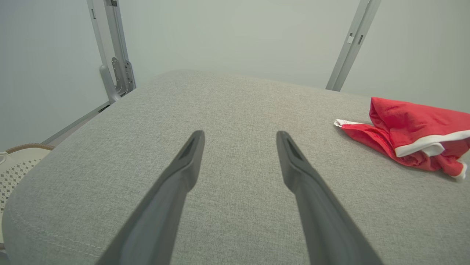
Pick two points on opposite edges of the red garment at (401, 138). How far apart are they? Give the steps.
Physical size ~ 9.4 cm
Endpoints: (397, 161), (409, 102)
Size in the image = sqrt((409 - 397)**2 + (161 - 102)**2) = 60 px
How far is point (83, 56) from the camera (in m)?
0.62
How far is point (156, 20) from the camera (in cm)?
69.9
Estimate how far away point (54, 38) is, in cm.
51.7
